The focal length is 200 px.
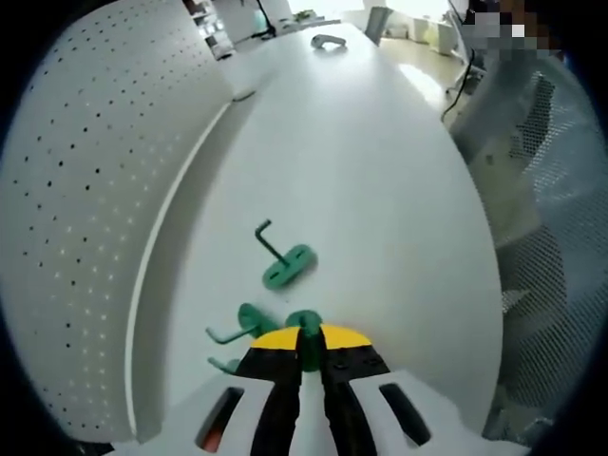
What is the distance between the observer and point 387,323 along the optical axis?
0.118m

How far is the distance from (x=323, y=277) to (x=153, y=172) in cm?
26.6

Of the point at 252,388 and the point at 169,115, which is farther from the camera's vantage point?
the point at 169,115

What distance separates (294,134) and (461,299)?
9.80 inches

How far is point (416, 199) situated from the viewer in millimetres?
152

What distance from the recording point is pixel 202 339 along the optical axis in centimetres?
14.4

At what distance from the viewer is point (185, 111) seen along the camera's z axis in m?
0.253

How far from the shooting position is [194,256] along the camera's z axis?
0.188 m

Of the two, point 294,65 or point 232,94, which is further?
point 294,65

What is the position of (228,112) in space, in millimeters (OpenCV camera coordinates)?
(-162, -246, 340)

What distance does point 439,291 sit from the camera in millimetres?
116

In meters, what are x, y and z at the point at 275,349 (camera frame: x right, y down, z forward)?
(-0.014, 0.051, 0.077)

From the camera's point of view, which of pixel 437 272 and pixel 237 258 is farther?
pixel 237 258

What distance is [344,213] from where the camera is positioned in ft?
0.540

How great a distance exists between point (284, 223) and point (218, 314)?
10.0 centimetres

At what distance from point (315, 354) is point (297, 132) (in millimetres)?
238

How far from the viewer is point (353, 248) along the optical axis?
0.149m

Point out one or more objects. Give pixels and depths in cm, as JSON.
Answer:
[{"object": "table", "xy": [380, 191], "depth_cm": 16.5}]
